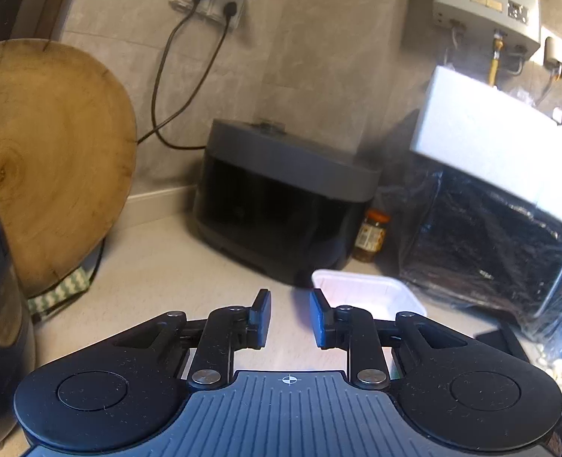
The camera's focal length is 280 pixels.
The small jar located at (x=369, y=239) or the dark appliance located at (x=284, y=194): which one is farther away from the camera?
The small jar.

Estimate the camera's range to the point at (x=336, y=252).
18.3 inches.

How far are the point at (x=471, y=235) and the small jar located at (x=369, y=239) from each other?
9.0 inches.

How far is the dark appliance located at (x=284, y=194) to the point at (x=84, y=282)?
12.5 inches.

